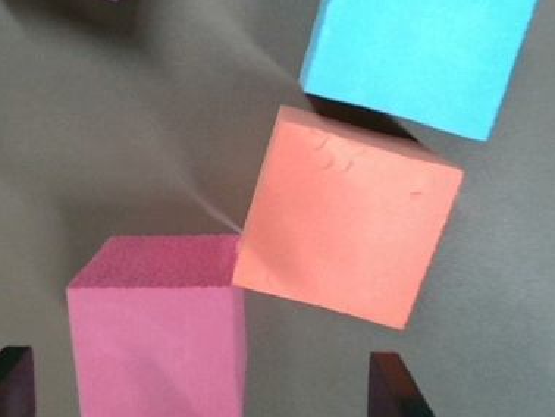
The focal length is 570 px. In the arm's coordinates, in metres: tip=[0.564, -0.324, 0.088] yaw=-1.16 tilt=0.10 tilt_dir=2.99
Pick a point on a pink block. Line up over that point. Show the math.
Pink block: at (153, 306)
Spot straight below the gripper: (214, 326)
Gap right in the picture ≈ -0.022 m
Gap up in the picture ≈ 0.007 m
Picture right, in the arm's axes = (cos(yaw), sin(yaw)) = (cos(-1.16), sin(-1.16)) = (0.399, -0.917)
Picture up, in the arm's axes = (-sin(yaw), cos(yaw)) = (0.917, 0.399)
Move = gap right × picture right + gap up × picture up = -0.022 × (0.399, -0.917) + 0.007 × (0.917, 0.399) = (-0.002, 0.023) m
Target = tip + move = (0.564, -0.324) + (-0.002, 0.023) = (0.562, -0.301) m
Distance to move = √((-0.002)² + 0.023²) = 0.023 m
Lined up to begin with (within 0.02 m)? 0.023 ≥ 0.02, so no
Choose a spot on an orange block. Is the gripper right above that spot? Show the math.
Orange block: at (353, 203)
Spot straight below the gripper: (214, 326)
Gap right in the picture ≈ 0.046 m
Gap up in the picture ≈ 0.044 m
Picture right, in the arm's axes = (cos(yaw), sin(yaw)) = (cos(-1.16), sin(-1.16)) = (0.399, -0.917)
Picture up, in the arm's axes = (-sin(yaw), cos(yaw)) = (0.917, 0.399)
Move = gap right × picture right + gap up × picture up = 0.046 × (0.399, -0.917) + 0.044 × (0.917, 0.399) = (0.059, -0.025) m
Target = tip + move = (0.564, -0.324) + (0.059, -0.025) = (0.623, -0.349) m
Distance to move = √(0.059² + (-0.025)²) = 0.064 m
Lined up (within 0.02 m)? 0.064 ≥ 0.02, so no
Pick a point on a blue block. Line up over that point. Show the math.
Blue block: at (427, 5)
Spot straight below the gripper: (214, 326)
Gap right in the picture ≈ 0.068 m
Gap up in the picture ≈ 0.107 m
Picture right, in the arm's axes = (cos(yaw), sin(yaw)) = (cos(-1.16), sin(-1.16)) = (0.399, -0.917)
Picture up, in the arm's axes = (-sin(yaw), cos(yaw)) = (0.917, 0.399)
Move = gap right × picture right + gap up × picture up = 0.068 × (0.399, -0.917) + 0.107 × (0.917, 0.399) = (0.125, -0.020) m
Target = tip + move = (0.564, -0.324) + (0.125, -0.020) = (0.689, -0.344) m
Distance to move = √(0.125² + (-0.020)²) = 0.127 m
Lined up to begin with (within 0.02 m)? 0.127 ≥ 0.02, so no
